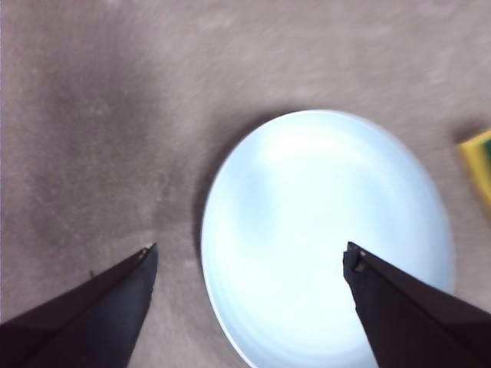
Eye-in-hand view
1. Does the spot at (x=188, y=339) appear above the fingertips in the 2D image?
no
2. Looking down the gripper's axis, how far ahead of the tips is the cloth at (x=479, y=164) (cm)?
21.0
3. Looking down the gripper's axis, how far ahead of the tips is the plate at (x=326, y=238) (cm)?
13.9
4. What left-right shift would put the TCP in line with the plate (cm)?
right: 5.8
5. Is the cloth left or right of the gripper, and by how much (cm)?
right: 21.4
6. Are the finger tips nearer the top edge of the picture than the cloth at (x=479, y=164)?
no
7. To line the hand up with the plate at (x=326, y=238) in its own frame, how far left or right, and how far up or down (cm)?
right: 5.8, then down: 6.6
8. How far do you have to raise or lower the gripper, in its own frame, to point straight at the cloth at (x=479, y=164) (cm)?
down: 2.6
